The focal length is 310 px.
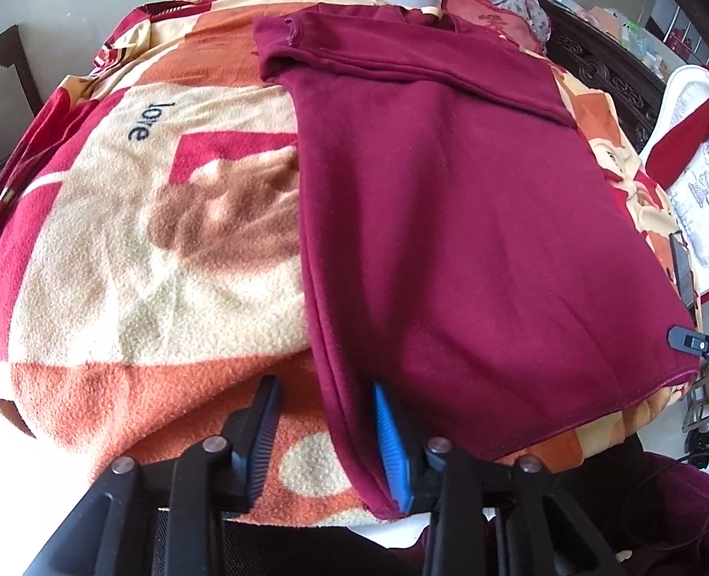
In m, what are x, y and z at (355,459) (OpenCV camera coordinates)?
(0.001, 0.062, 0.101)

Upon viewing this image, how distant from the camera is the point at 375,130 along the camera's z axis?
0.205 metres

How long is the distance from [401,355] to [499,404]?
0.178 ft

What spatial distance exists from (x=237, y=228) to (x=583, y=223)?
10.55 inches

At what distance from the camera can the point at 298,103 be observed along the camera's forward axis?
20.9 cm

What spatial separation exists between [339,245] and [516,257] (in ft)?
0.388

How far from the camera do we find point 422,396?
12.3 cm

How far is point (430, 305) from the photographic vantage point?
146mm

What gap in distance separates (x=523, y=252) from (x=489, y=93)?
8.37 inches

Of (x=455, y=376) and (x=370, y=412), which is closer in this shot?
(x=370, y=412)

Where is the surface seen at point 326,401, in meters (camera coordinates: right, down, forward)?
(-0.010, 0.042, 0.108)

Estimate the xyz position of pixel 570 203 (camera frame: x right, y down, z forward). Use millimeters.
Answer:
(192, -76, 219)

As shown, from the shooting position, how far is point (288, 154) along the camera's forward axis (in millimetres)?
190

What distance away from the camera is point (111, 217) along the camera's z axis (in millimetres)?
139

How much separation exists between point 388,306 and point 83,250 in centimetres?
16.6

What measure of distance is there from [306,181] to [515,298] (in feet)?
0.440

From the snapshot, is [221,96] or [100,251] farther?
[221,96]

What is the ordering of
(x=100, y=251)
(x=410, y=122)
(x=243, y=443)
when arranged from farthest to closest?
(x=410, y=122) → (x=100, y=251) → (x=243, y=443)

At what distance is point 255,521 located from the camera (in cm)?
9.8

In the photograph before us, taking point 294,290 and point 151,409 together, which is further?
point 294,290

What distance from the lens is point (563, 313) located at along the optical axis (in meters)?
0.162

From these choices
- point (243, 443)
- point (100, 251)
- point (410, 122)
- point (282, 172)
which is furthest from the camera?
point (410, 122)

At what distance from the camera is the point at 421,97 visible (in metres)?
0.232
